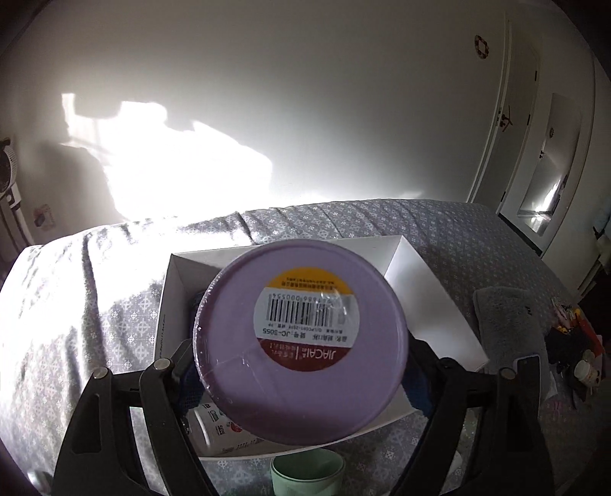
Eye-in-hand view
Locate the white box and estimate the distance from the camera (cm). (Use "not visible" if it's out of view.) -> (x=428, y=282), 26.7 centimeters
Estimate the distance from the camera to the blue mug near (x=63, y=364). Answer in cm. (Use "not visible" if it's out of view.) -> not visible
